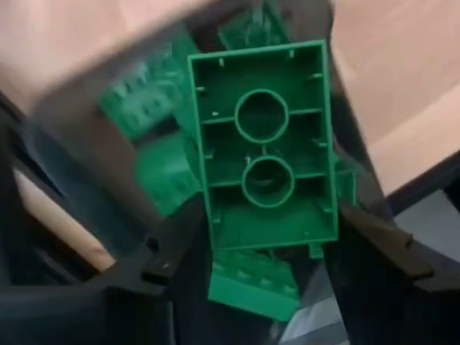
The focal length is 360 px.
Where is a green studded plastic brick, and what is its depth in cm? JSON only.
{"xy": [261, 86], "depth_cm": 9.3}
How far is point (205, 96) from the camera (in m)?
0.09
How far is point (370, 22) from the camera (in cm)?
21.8
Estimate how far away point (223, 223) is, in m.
0.10
